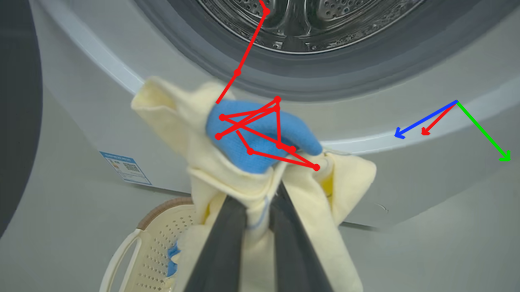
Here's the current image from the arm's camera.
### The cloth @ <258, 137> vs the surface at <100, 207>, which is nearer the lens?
cloth @ <258, 137>

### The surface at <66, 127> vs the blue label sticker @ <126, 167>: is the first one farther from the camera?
Yes

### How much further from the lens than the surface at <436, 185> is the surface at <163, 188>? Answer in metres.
0.150

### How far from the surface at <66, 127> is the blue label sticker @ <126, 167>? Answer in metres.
0.349

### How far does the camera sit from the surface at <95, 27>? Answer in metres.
0.188

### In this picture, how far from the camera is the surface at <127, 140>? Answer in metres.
0.306

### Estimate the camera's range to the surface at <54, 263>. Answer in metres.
0.356

